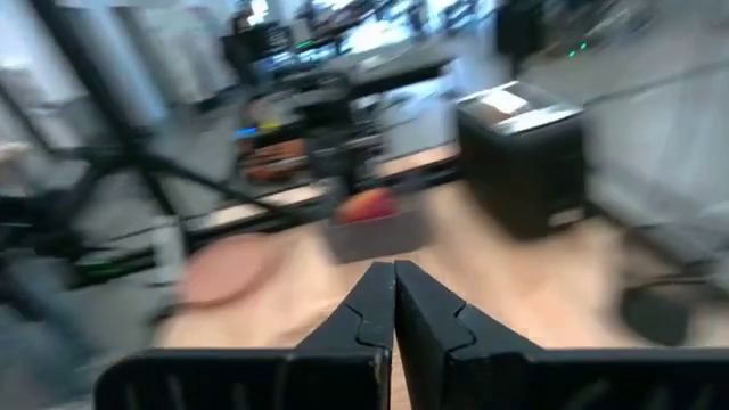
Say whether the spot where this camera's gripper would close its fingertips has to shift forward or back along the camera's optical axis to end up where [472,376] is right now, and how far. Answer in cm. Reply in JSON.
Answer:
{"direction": "back", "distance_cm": 5.7}

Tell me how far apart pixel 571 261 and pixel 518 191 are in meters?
0.119

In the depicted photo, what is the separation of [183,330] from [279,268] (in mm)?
182

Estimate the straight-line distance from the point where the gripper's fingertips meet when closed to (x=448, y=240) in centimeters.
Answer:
52.6

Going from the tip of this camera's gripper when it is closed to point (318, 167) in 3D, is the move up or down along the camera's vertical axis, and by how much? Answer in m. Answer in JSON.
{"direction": "up", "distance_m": 0.078}

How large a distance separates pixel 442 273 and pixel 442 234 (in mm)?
99

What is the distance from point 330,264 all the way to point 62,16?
0.546 meters

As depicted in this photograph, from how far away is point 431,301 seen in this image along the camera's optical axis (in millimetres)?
78

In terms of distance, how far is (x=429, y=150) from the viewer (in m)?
0.906

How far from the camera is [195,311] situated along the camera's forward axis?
630mm

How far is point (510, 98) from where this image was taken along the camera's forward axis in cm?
58.8

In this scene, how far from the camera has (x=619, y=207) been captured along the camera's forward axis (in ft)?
1.797

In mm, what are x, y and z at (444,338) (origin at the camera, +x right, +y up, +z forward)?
(14, -22, 64)

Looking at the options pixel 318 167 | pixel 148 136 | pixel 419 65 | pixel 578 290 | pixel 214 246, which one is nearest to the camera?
pixel 578 290

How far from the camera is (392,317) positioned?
0.070m

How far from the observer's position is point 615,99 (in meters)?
2.836

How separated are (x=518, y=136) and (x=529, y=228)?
0.146 m

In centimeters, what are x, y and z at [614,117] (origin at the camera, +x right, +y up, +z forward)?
(179.5, 64.2, 259.9)

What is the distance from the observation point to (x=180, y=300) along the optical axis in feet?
2.161

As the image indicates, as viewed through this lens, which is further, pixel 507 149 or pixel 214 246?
pixel 214 246

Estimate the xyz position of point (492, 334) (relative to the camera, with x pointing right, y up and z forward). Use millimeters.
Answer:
(23, -22, 63)

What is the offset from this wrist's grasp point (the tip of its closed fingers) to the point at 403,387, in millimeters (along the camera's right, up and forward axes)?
(36, -179, 296)

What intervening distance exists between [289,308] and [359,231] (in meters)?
0.162

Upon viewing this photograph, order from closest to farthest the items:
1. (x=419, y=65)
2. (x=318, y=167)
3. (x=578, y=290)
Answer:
1. (x=578, y=290)
2. (x=318, y=167)
3. (x=419, y=65)

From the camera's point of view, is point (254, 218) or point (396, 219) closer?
point (396, 219)

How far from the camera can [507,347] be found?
5.8 cm

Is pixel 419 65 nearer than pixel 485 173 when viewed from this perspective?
No
